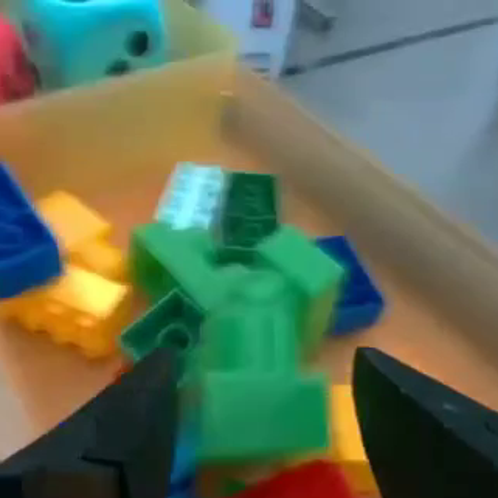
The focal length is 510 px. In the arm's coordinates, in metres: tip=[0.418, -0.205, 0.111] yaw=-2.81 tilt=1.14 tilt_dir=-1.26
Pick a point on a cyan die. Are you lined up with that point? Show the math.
Cyan die: pixel (93, 39)
Where the gripper would land if lowered straight down: (255, 446)
Gap right in the image ≈ -0.086 m
Gap up in the image ≈ 0.243 m
Image right, in the arm's axes = (cos(yaw), sin(yaw)) = (cos(-2.81), sin(-2.81)) = (-0.946, -0.326)
Image up, in the arm's axes = (-sin(yaw), cos(yaw)) = (0.326, -0.946)
Move = gap right * image right + gap up * image up = -0.086 * (-0.946, -0.326) + 0.243 * (0.326, -0.946) = (0.161, -0.202) m
Goal = tip + move = (0.418, -0.205) + (0.161, -0.202) = (0.579, -0.407) m
Distance to move = sqrt(0.161^2 + (-0.202)^2) = 0.258 m
Lined up (within 0.02 m)? 0.258 >= 0.02, so no
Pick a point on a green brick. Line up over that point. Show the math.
Green brick: pixel (287, 253)
Where the gripper would land if lowered straight down: (255, 446)
Gap right in the image ≈ 0.016 m
Gap up in the image ≈ 0.082 m
Image right, in the arm's axes = (cos(yaw), sin(yaw)) = (cos(-2.81), sin(-2.81)) = (-0.946, -0.326)
Image up, in the arm's axes = (-sin(yaw), cos(yaw)) = (0.326, -0.946)
Move = gap right * image right + gap up * image up = 0.016 * (-0.946, -0.326) + 0.082 * (0.326, -0.946) = (0.012, -0.083) m
Goal = tip + move = (0.418, -0.205) + (0.012, -0.083) = (0.430, -0.288) m
Distance to move = sqrt(0.012^2 + (-0.083)^2) = 0.084 m
Lined up already (within 0.02 m)? 0.084 >= 0.02, so no
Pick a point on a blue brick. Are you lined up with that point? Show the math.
Blue brick: pixel (5, 233)
Where the gripper would land if lowered straight down: (255, 446)
Gap right in the image ≈ -0.095 m
Gap up in the image ≈ 0.090 m
Image right, in the arm's axes = (cos(yaw), sin(yaw)) = (cos(-2.81), sin(-2.81)) = (-0.946, -0.326)
Image up, in the arm's axes = (-sin(yaw), cos(yaw)) = (0.326, -0.946)
Move = gap right * image right + gap up * image up = -0.095 * (-0.946, -0.326) + 0.090 * (0.326, -0.946) = (0.119, -0.054) m
Goal = tip + move = (0.418, -0.205) + (0.119, -0.054) = (0.537, -0.259) m
Distance to move = sqrt(0.119^2 + (-0.054)^2) = 0.131 m
Lined up (within 0.02 m)? 0.131 >= 0.02, so no
